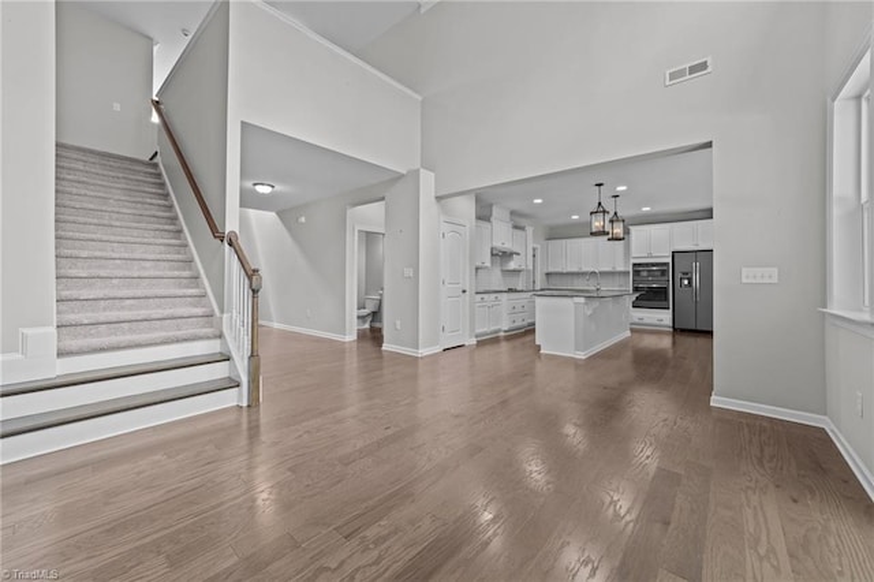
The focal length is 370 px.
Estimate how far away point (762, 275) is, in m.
2.844
